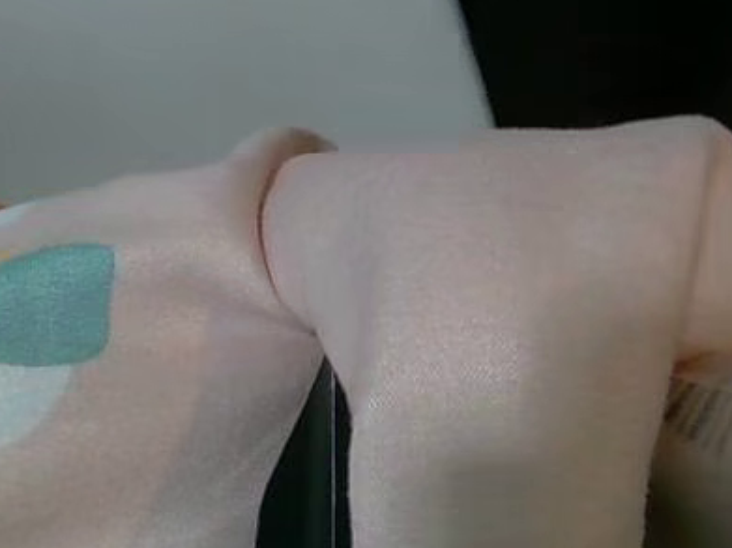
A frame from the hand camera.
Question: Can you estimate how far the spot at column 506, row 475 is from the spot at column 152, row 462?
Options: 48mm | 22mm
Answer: 48mm

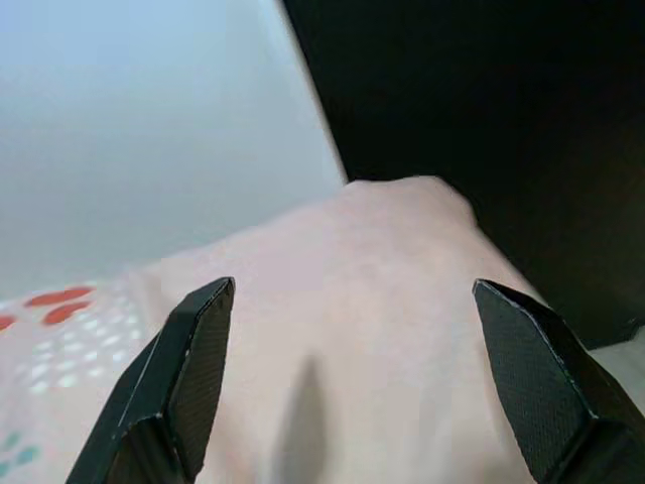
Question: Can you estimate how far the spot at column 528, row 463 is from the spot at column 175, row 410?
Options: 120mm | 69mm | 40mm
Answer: 69mm

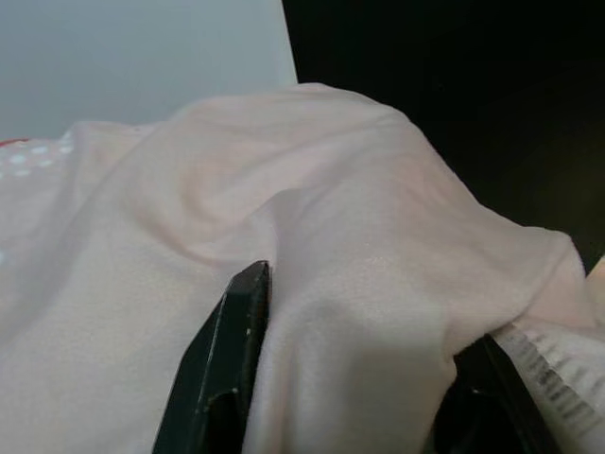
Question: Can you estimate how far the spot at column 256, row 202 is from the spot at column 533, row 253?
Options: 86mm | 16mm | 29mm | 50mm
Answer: 86mm

